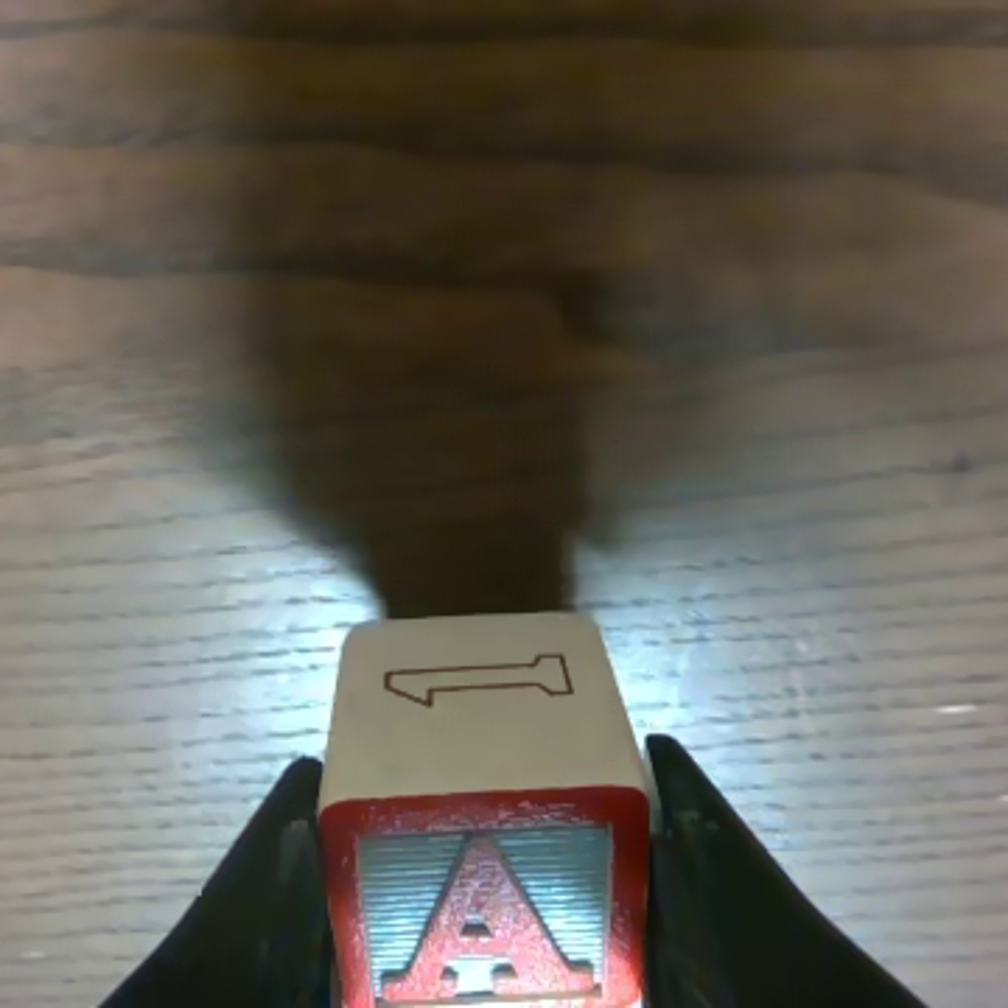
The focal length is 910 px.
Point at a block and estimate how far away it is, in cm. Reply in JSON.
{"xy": [485, 788], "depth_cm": 8.2}
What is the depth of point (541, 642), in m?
0.104
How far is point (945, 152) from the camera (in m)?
0.103
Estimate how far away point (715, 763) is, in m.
0.129
